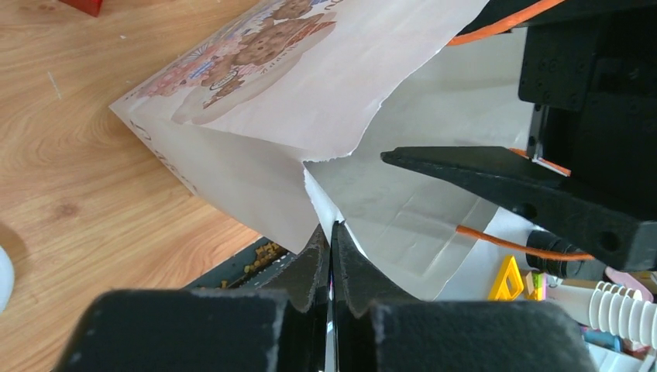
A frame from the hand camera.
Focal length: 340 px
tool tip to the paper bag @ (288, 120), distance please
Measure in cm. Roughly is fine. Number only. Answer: 5
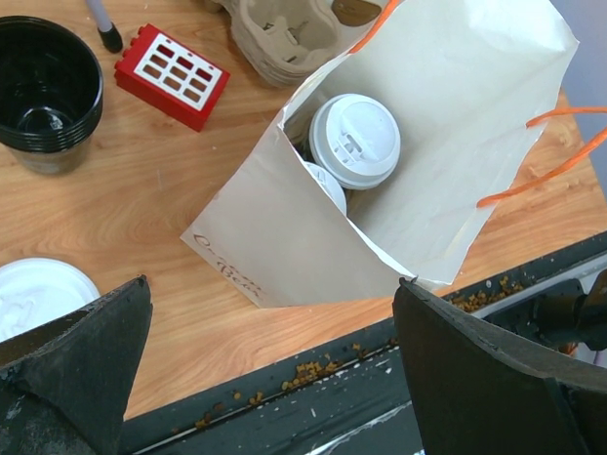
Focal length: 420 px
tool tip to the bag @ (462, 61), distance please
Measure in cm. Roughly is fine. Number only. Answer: 28
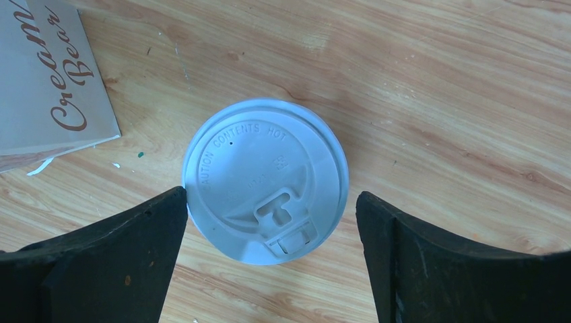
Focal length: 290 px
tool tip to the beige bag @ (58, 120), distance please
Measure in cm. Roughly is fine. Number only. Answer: 15
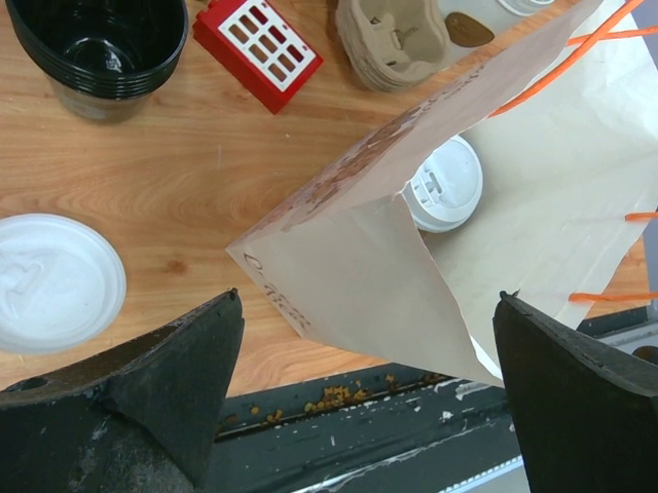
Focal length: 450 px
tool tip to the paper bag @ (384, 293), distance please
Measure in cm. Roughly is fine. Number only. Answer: 7
